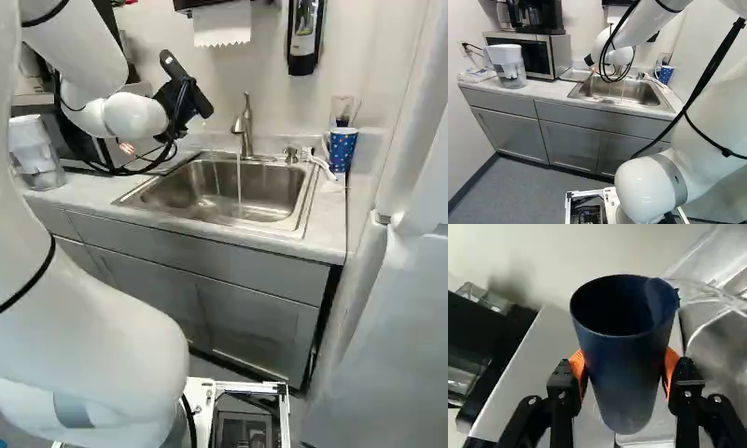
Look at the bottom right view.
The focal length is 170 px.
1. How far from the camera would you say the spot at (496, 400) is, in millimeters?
380 mm
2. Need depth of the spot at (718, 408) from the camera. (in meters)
0.108 m
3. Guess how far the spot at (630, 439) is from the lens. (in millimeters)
424 mm
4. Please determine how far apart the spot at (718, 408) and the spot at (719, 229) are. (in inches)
15.5 in
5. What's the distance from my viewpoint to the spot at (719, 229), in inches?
12.7 in
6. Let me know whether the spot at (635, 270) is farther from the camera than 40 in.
no
